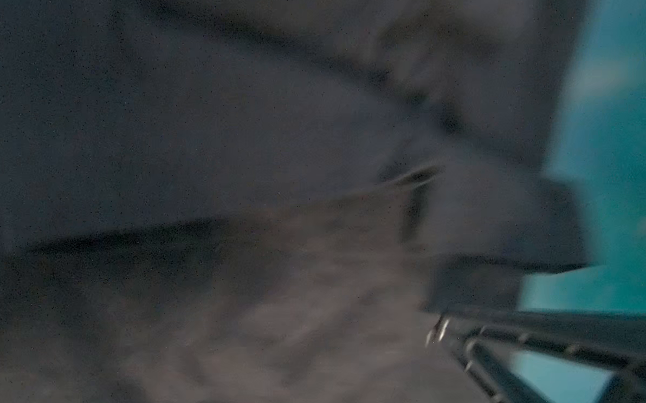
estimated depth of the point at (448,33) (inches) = 5.7
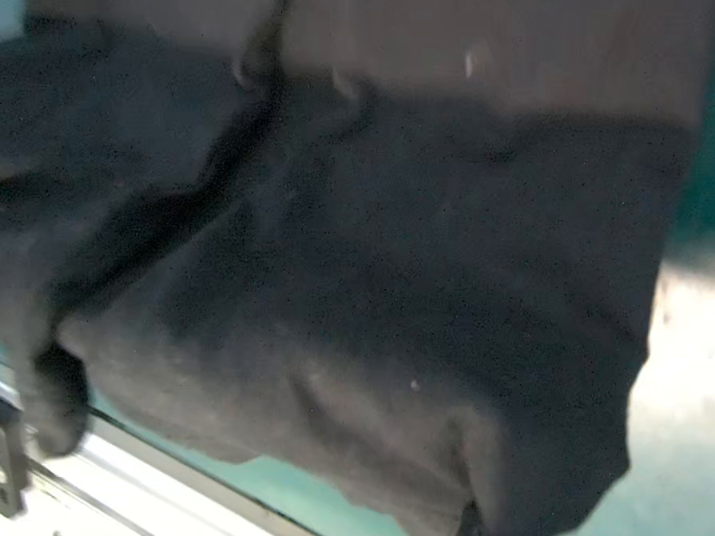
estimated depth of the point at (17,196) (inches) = 6.5
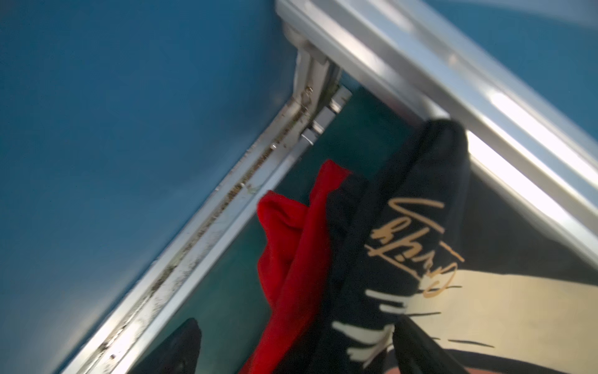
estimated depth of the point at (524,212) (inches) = 4.3
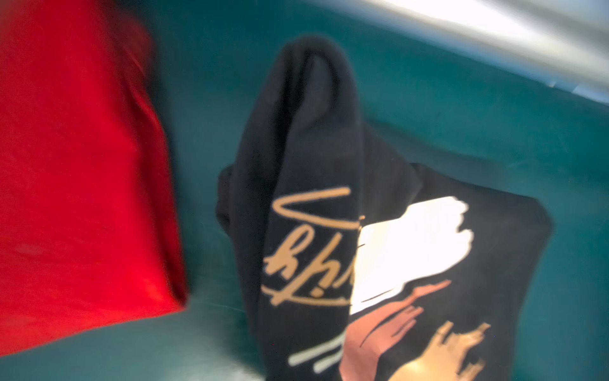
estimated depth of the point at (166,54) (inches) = 5.7
